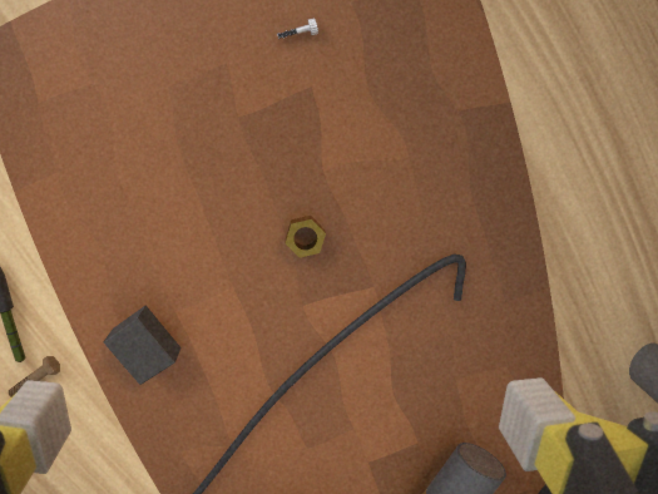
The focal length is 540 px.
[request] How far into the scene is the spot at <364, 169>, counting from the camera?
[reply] 24.1 cm
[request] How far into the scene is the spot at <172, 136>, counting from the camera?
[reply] 22.9 cm
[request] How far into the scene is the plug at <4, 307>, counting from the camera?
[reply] 23.5 cm
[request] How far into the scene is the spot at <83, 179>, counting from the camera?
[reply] 23.1 cm
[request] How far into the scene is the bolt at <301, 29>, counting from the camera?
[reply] 21.7 cm
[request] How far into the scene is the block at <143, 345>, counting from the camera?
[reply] 23.6 cm
